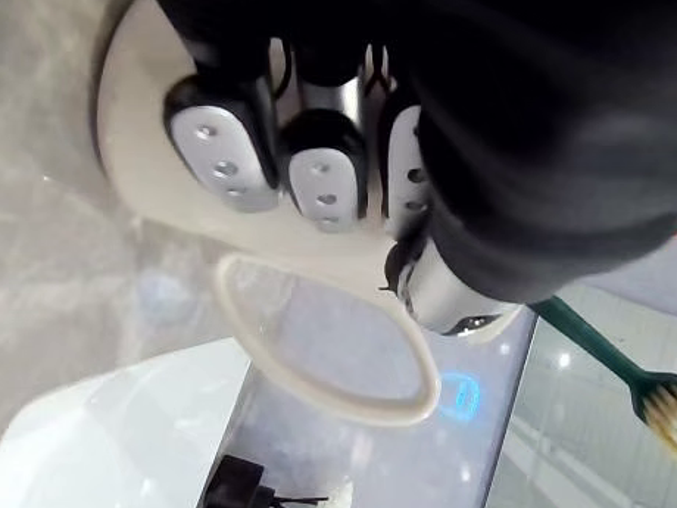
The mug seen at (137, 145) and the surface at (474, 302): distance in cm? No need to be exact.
Around 12 cm, point to point.
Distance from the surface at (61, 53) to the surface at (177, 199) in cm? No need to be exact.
Around 5 cm, point to point.
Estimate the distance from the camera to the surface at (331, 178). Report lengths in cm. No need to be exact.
It's roughly 11 cm from the lens.
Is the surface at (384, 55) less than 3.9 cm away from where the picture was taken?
nope
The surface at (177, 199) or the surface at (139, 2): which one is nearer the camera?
The surface at (139, 2) is closest.
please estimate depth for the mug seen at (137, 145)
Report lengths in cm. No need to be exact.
It's 15 cm away.
